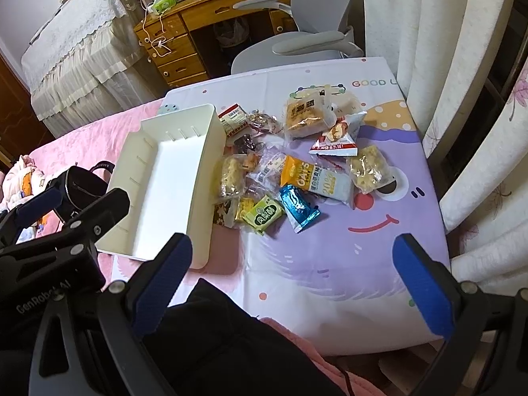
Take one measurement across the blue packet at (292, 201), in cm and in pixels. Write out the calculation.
True size: about 7.9 cm
Edge pixels: (282, 187), (310, 225)
Size in the image = sqrt((310 - 282)^2 + (225 - 187)^2) = 47 px
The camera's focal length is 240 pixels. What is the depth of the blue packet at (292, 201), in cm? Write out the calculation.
Distance from the camera = focal length * true size / size in the image = 240 * 7.9 / 47 = 40.3 cm
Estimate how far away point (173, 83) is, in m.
1.527
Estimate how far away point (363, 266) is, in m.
0.340
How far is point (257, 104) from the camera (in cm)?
56.9
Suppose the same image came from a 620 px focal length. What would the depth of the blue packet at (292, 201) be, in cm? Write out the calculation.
Distance from the camera = focal length * true size / size in the image = 620 * 7.9 / 47 = 104.2 cm
